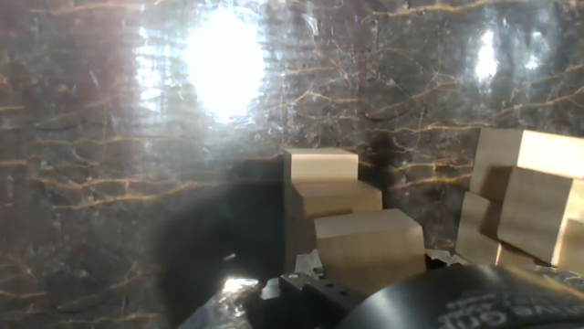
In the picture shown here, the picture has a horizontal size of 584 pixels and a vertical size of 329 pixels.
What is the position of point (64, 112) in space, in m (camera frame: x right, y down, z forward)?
(-0.176, -0.041, 0.313)

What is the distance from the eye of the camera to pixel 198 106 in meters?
0.328

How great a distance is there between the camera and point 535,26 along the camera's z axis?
362 millimetres

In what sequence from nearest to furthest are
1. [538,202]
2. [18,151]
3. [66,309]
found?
[538,202] → [18,151] → [66,309]

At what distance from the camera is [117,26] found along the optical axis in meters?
0.311

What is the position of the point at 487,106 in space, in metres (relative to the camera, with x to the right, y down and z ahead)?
(0.167, -0.054, 0.366)

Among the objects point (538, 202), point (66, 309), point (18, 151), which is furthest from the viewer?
point (66, 309)

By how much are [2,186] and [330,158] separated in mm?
249

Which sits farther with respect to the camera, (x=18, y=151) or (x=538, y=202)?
(x=18, y=151)

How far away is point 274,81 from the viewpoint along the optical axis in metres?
0.334

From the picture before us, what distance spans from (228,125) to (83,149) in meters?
0.111

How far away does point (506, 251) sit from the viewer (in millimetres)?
314

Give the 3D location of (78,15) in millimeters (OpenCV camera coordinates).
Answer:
(-162, -111, 306)

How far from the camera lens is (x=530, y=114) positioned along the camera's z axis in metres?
0.373

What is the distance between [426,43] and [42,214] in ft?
1.108

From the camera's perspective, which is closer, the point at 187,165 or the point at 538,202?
the point at 538,202

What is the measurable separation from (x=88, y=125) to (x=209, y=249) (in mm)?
135

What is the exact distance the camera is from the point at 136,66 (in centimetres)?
31.7

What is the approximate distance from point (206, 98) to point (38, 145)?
0.130 m

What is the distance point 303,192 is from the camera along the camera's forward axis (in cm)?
26.8

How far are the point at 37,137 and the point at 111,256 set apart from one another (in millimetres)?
107

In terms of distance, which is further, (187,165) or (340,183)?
(187,165)

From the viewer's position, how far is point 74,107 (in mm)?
314
